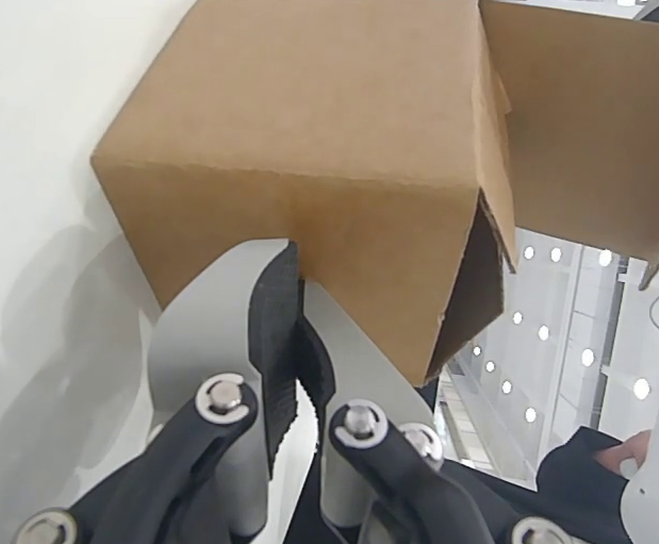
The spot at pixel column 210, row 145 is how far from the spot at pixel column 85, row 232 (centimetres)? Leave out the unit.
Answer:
3.3
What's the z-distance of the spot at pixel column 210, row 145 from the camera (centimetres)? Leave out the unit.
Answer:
10.9
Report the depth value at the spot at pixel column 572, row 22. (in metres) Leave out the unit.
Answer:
0.152
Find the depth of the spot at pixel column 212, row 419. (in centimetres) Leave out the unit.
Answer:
7.9
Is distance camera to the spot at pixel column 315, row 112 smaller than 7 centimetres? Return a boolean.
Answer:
false
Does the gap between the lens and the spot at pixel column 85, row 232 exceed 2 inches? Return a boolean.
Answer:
true
